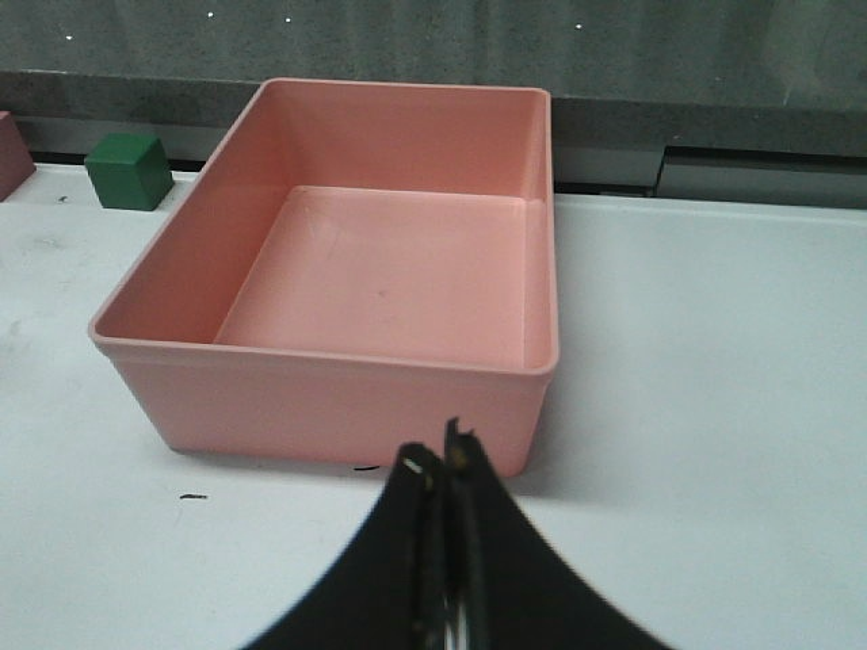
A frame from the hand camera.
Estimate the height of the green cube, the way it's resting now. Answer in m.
Approximately 0.050 meters

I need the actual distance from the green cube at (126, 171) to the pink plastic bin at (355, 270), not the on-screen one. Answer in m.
Approximately 0.222 meters

